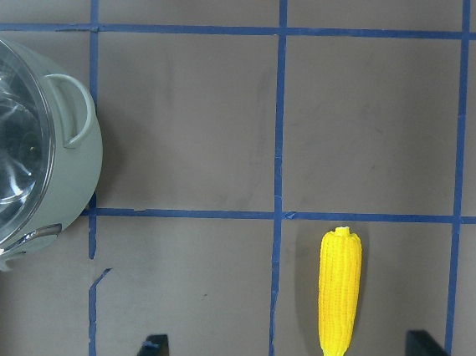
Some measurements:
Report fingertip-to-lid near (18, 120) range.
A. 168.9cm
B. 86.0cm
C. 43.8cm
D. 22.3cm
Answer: C
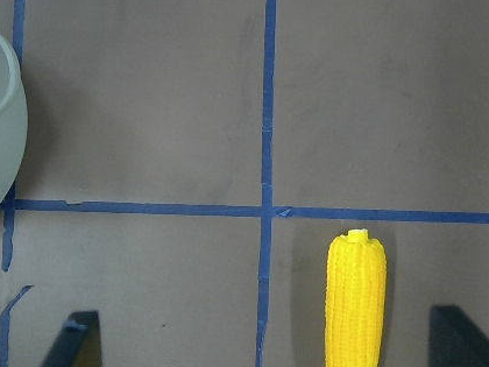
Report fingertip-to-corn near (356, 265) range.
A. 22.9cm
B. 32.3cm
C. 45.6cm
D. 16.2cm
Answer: B
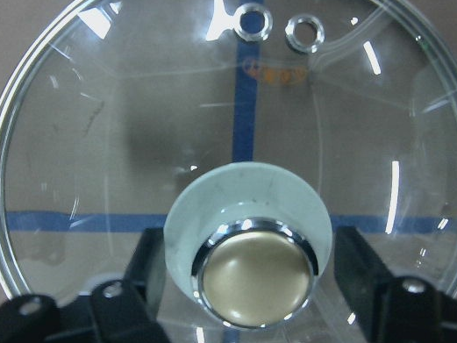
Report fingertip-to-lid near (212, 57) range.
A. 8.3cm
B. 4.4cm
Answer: A
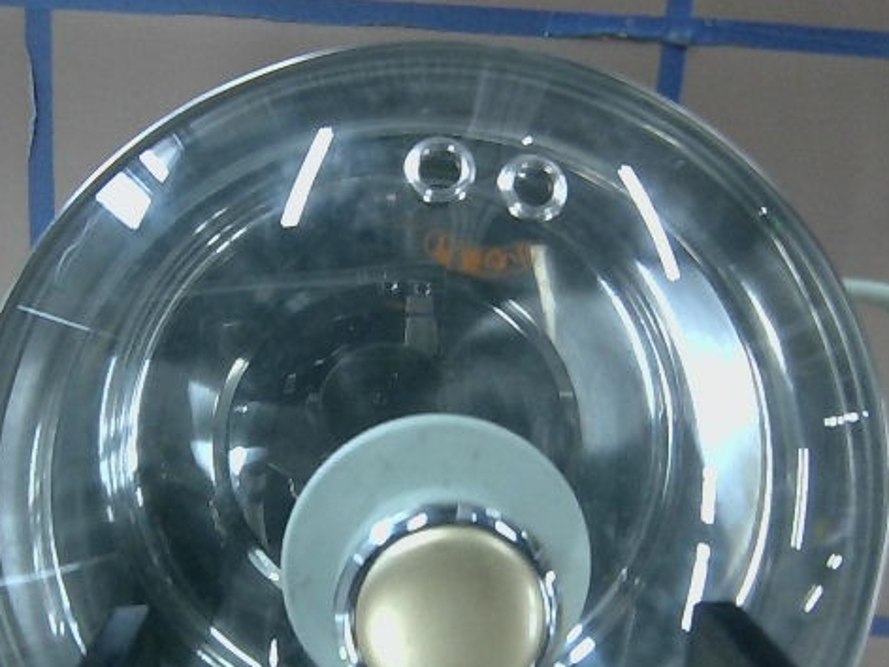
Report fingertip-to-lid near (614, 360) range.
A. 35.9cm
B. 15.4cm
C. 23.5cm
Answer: B
